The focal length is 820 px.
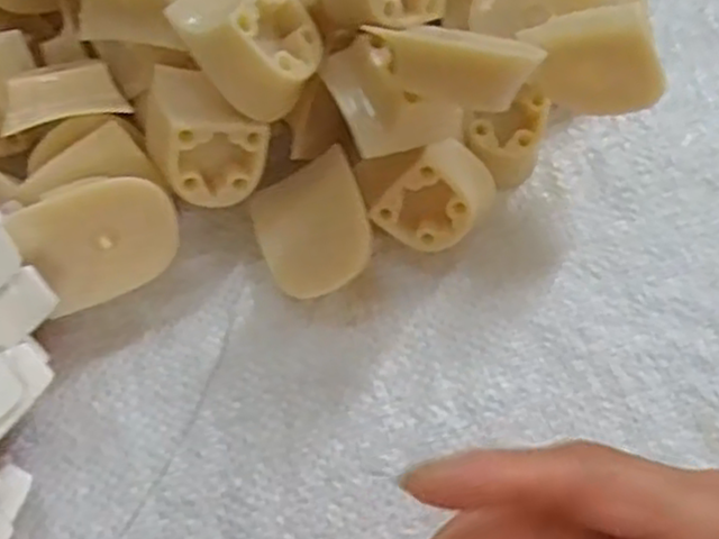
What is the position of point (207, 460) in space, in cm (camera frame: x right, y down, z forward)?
(-4.9, 6.2, 26.0)

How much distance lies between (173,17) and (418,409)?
14.5cm

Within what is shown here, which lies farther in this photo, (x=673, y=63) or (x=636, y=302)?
(x=673, y=63)

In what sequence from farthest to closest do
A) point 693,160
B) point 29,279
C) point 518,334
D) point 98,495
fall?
point 693,160 > point 518,334 > point 98,495 > point 29,279

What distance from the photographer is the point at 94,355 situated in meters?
0.275

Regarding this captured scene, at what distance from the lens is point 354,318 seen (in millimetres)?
282

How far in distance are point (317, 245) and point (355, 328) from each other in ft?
0.106

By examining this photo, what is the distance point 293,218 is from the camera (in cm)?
27.8

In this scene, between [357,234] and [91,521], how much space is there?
0.406 ft

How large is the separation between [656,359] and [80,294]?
192 millimetres

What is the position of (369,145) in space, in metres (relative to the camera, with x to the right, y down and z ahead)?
(0.003, -0.038, 0.255)

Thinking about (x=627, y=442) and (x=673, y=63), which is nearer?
(x=627, y=442)

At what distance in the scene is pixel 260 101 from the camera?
0.248 m

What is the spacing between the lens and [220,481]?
257mm

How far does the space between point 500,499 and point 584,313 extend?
11.8 cm

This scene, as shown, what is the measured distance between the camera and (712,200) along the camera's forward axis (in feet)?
1.021

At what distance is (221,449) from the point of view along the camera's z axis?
261 millimetres

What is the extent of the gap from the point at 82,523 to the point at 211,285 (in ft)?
0.292

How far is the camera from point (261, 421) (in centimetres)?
26.6

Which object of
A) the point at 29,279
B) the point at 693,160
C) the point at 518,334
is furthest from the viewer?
the point at 693,160

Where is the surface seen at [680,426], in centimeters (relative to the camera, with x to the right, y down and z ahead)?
(10.6, 5.2, 27.3)

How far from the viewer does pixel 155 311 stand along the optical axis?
0.282 m

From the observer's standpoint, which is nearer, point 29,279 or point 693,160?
point 29,279
